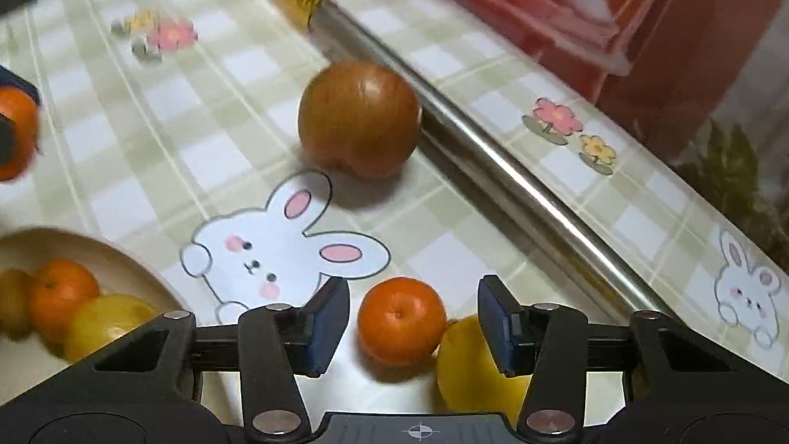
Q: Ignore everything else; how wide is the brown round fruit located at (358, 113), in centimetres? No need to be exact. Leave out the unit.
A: 6
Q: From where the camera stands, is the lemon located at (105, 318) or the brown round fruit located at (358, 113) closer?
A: lemon
